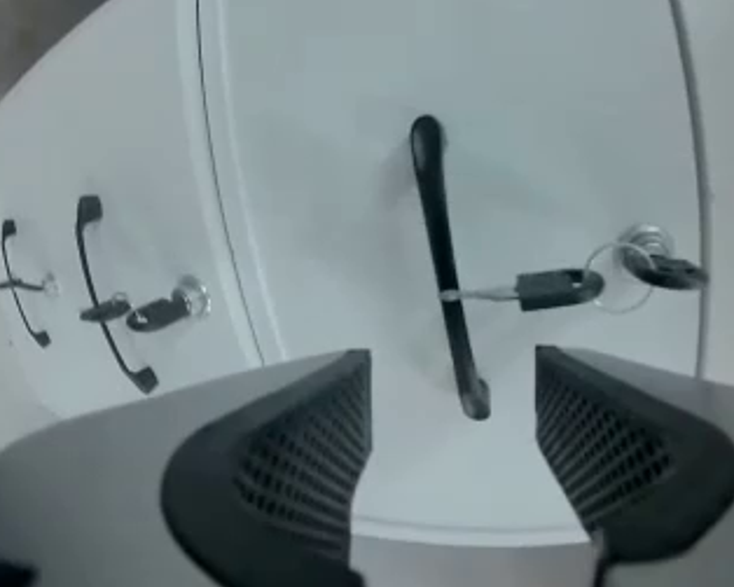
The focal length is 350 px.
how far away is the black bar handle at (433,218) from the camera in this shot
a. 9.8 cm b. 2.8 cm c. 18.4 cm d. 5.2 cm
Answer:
a
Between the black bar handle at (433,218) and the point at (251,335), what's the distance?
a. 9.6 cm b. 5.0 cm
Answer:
a
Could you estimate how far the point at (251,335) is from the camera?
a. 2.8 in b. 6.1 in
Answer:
b
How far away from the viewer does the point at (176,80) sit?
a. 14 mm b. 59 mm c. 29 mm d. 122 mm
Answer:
d
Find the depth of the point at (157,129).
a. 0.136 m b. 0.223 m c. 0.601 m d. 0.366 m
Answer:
a
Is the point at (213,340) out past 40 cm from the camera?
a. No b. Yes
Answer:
a
